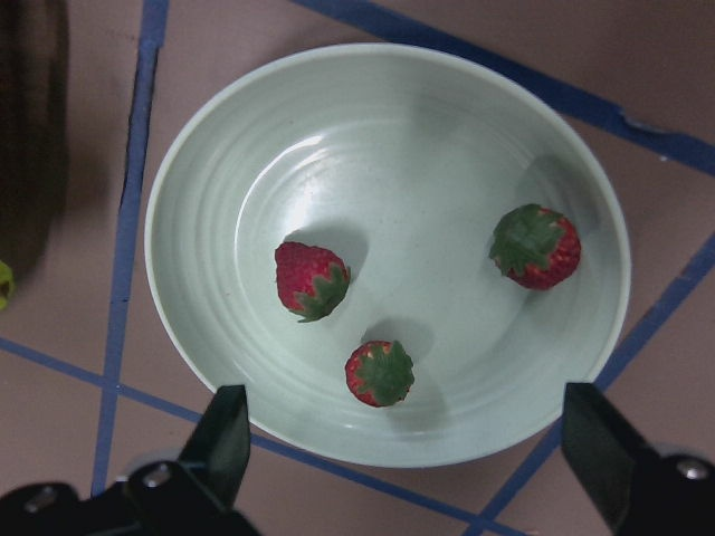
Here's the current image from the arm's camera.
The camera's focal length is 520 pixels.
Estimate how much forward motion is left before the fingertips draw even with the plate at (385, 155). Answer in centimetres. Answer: About 5.9 cm, forward only.
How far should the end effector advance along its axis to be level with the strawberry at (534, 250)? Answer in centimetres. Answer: Approximately 3.6 cm.
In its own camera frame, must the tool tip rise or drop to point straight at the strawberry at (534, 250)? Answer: Up, as the camera sees it.
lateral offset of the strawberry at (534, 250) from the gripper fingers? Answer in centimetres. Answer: 4.7 cm to the right, roughly.
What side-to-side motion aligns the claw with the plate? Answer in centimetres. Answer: Something like 0.5 cm to the left.
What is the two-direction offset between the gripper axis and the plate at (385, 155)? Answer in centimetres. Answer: Go 0.5 cm to the left and 7.1 cm up.
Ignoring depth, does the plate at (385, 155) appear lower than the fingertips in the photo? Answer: No.
